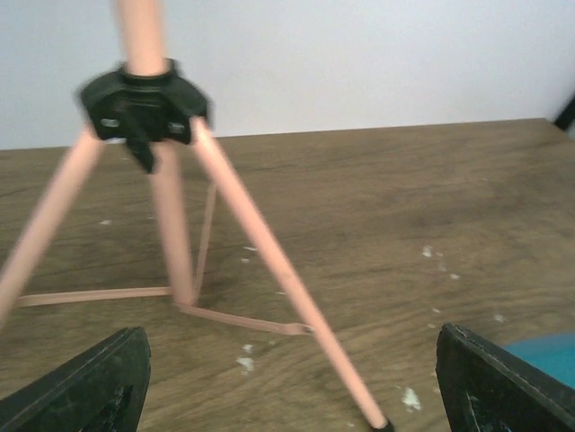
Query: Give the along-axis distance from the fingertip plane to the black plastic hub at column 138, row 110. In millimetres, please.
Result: around 98 millimetres
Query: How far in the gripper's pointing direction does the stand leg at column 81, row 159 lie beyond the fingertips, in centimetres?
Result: around 10.2 centimetres
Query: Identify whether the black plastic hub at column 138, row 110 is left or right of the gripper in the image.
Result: left
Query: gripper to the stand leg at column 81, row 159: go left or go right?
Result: left
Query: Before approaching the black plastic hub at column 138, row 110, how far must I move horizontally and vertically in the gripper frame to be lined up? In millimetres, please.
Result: left 72 millimetres / up 49 millimetres
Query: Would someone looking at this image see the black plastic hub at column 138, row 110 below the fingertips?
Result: no
